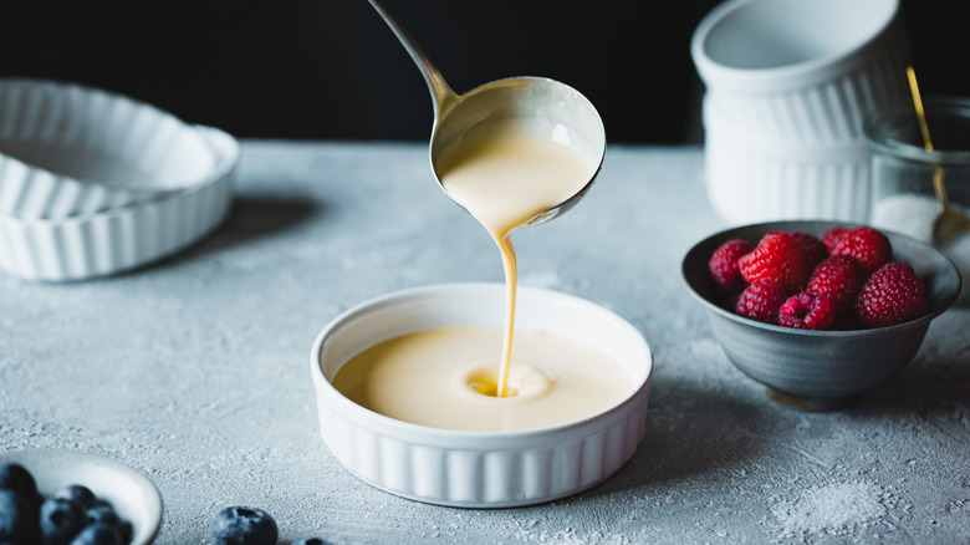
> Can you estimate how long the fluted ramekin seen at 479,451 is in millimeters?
113 mm.
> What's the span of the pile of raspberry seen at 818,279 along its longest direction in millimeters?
78 mm.
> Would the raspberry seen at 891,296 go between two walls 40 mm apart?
Yes.
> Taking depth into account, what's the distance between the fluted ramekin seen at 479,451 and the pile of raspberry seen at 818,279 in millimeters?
147 mm.
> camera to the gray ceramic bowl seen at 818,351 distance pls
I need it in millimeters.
556 mm.
